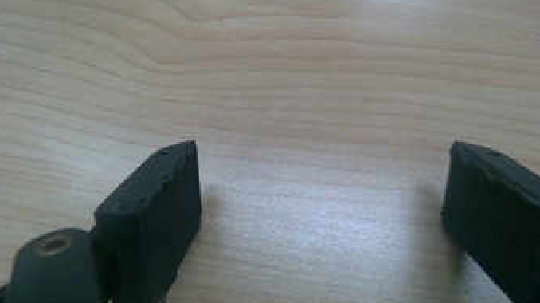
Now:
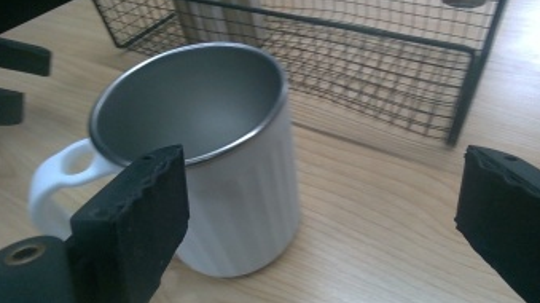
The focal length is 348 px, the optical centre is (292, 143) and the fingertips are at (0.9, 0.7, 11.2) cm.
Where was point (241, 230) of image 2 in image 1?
out of view
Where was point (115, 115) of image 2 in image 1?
out of view
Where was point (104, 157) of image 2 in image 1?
out of view
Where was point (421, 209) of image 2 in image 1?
[119, 39]
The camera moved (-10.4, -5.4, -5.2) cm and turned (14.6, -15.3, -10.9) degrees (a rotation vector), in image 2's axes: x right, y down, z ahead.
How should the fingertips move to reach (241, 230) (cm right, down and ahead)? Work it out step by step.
Match in image 1: out of view, so can't triangulate
Depth ≈ 16.0 cm
Right of the camera = (x - centre x) × depth / focal length = (241 - 292) × 16.0 / 348 = -2.3 cm
Down from the camera = (y - centre y) × depth / focal length = (230 - 143) × 16.0 / 348 = 4.0 cm
Offset = (right, down, depth) - fingertips = (-2.3, 4.0, 16.0) - (0.9, 0.7, 11.2) = (-3.2, 3.3, 4.8) cm
Between the fingers? no
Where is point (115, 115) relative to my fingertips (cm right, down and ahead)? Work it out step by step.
Match in image 1: out of view, so can't triangulate
Depth ≈ 16.0 cm
Right of the camera = (x - centre x) × depth / focal length = (115 - 292) × 16.0 / 348 = -8.1 cm
Down from the camera = (y - centre y) × depth / focal length = (115 - 143) × 16.0 / 348 = -1.3 cm
Offset = (right, down, depth) - fingertips = (-8.1, -1.3, 16.0) - (0.9, 0.7, 11.2) = (-9.0, -2.0, 4.8) cm
Between the fingers? no
